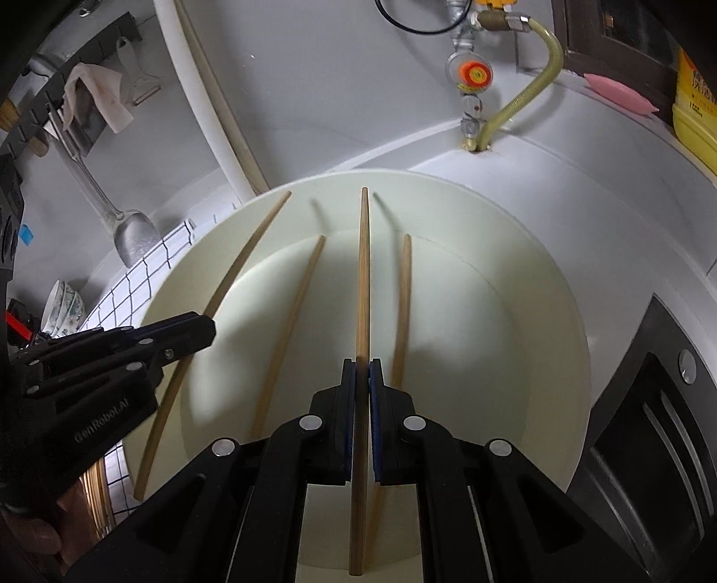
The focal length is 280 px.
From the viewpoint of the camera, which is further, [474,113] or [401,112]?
[401,112]

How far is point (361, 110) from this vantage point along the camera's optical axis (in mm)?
253

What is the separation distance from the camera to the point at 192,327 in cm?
12.7

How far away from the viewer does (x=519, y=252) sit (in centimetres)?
14.4

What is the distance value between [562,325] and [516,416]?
0.196ft

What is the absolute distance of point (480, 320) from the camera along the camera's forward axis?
0.173 meters

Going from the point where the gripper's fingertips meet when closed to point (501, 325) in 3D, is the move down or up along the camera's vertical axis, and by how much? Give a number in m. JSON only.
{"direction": "up", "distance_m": 0.023}

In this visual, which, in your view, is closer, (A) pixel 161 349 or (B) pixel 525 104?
(A) pixel 161 349

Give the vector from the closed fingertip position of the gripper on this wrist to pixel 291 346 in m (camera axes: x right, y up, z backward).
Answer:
(-0.051, 0.007, -0.064)

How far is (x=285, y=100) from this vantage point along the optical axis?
0.206 m

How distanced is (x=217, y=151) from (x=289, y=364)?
201 millimetres

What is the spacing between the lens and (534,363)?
0.453 feet

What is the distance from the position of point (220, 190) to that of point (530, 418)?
0.559 m

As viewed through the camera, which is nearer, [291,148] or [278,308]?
[278,308]

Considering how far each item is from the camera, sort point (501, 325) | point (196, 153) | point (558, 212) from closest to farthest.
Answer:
point (501, 325), point (558, 212), point (196, 153)

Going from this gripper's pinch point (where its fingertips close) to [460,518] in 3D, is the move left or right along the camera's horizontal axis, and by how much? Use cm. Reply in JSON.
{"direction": "right", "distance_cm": 2.0}

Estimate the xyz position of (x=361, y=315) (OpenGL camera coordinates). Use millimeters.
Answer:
(1, -5, -144)

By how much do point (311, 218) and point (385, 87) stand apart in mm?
188

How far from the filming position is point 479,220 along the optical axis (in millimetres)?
167

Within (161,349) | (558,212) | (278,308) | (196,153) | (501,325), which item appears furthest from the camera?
(196,153)

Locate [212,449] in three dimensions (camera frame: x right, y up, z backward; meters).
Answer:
(-0.041, -0.040, -0.061)

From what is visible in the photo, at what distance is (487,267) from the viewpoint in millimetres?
182

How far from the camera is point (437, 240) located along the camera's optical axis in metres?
0.210

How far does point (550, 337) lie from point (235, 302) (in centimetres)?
24.2

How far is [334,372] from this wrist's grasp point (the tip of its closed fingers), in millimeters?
52

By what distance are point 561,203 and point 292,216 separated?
306mm

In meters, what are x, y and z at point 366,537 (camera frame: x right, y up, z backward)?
(0.004, -0.131, -0.115)
